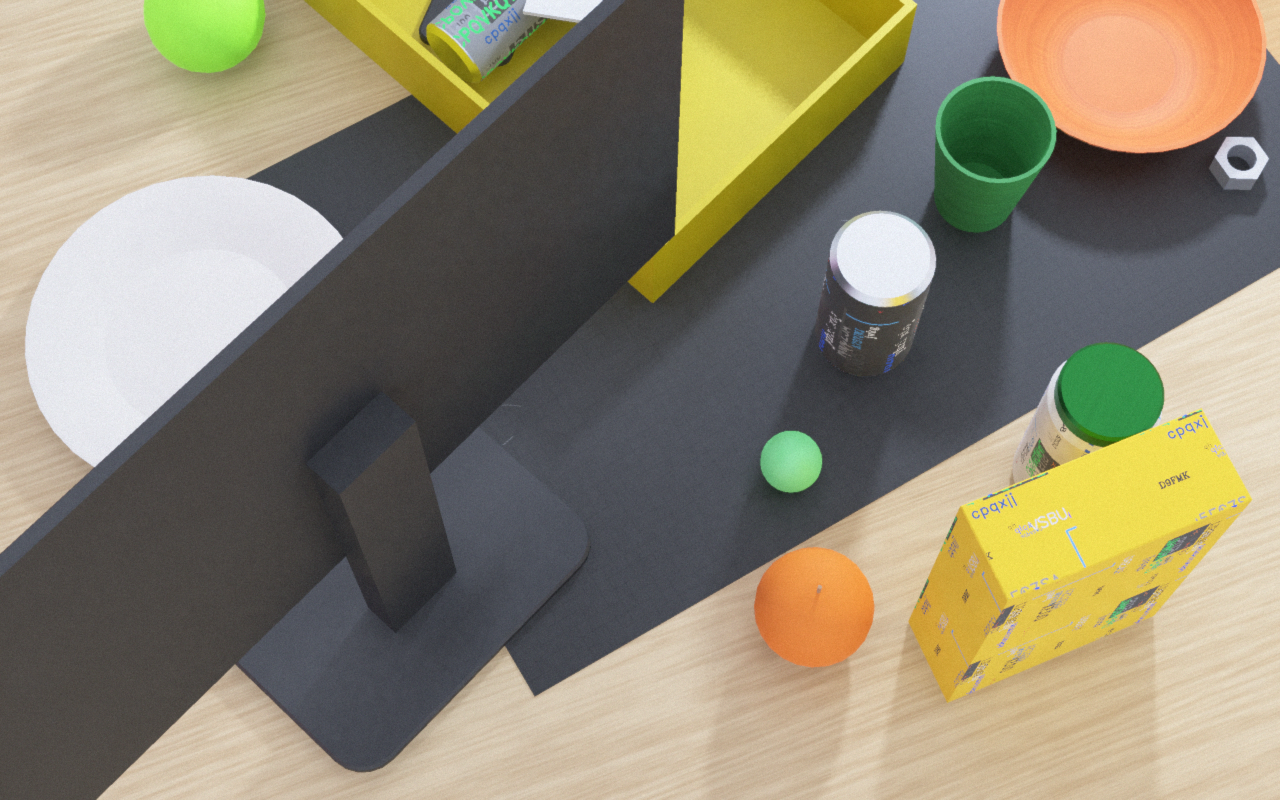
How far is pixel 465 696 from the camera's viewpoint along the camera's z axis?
4.339 feet

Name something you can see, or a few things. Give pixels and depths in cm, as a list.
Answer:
- nut [1242,151]: 145.6 cm
- can [874,292]: 129.1 cm

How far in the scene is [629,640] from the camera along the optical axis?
52.57 inches

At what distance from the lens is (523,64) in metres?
1.486

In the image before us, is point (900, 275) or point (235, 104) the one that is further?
point (235, 104)

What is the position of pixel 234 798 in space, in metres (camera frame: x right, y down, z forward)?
(-0.251, 0.247, 1.299)

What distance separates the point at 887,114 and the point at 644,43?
1.478ft

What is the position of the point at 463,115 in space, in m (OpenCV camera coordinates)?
(-0.120, -0.194, 1.430)

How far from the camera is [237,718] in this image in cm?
131.7

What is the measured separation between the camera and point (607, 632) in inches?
52.64

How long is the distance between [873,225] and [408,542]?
0.351 m

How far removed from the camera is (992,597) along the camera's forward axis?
113.1 cm

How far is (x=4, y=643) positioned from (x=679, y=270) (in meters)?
0.599

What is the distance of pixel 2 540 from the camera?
1.360 metres

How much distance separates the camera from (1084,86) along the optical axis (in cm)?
147.9

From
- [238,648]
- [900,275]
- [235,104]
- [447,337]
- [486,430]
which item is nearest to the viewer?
[447,337]

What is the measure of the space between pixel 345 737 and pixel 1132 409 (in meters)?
0.519

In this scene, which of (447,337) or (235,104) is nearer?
(447,337)
